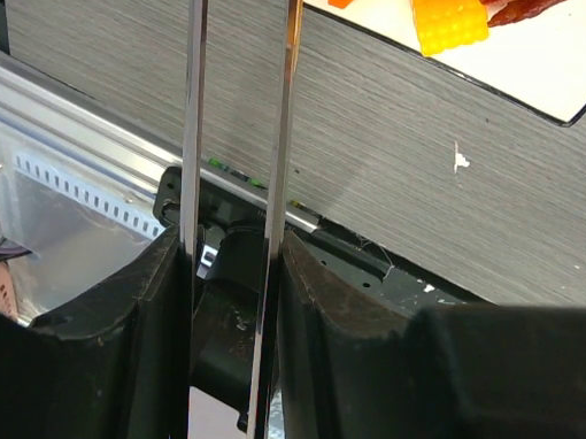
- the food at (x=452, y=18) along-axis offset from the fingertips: 3 in
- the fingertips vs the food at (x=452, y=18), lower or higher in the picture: lower
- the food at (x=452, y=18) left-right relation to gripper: right
